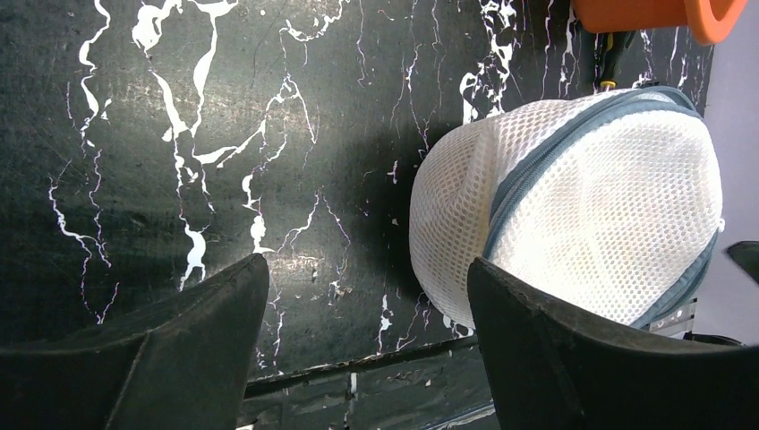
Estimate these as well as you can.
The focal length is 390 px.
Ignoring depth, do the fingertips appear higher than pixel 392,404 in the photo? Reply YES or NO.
YES
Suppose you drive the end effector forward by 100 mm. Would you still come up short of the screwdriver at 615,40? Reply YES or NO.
YES
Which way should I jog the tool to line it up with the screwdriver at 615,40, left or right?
Right
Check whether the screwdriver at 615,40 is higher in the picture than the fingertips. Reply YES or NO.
YES
